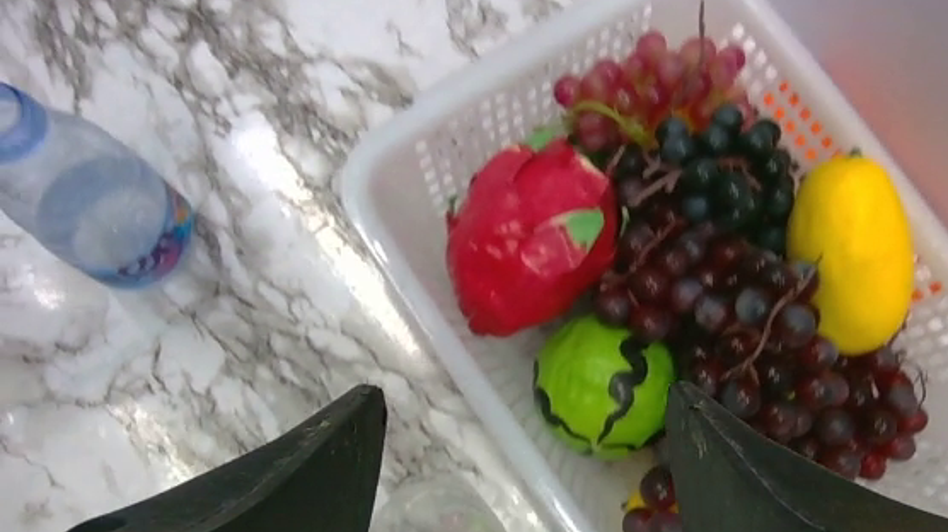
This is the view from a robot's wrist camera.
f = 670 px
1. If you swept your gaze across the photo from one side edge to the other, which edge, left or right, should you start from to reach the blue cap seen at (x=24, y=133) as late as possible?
Right
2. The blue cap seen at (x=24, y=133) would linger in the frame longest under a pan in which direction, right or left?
Left
